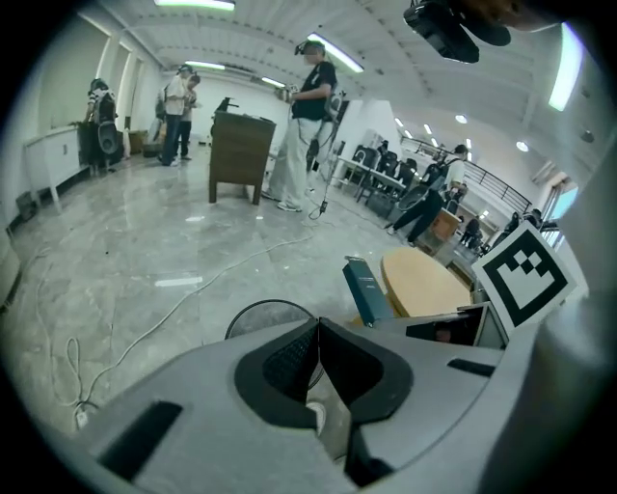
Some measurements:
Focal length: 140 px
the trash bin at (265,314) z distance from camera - 22.9 inches
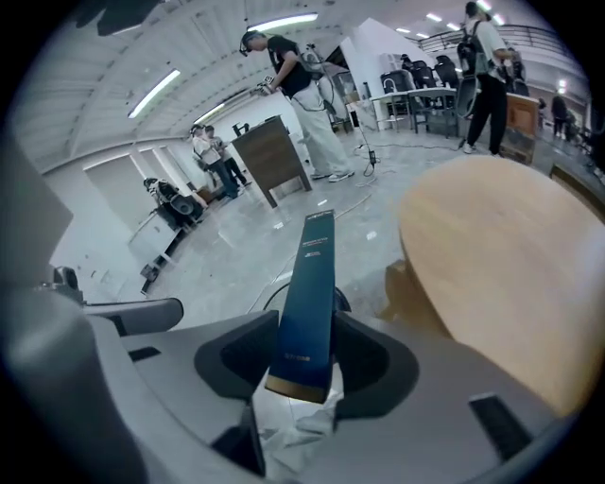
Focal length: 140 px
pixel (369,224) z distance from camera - 31.2 inches
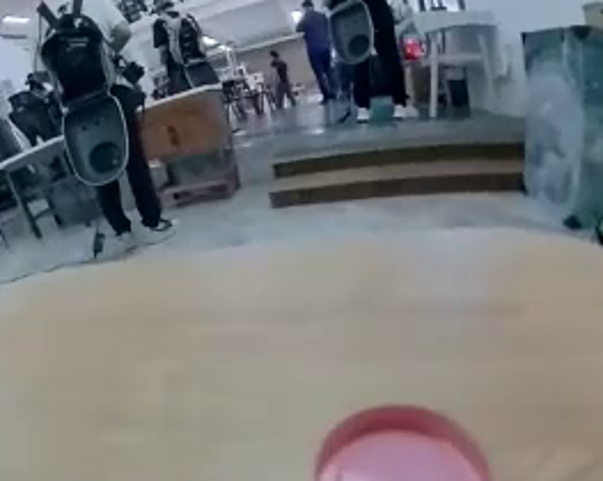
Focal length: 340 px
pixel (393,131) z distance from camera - 101.6 inches
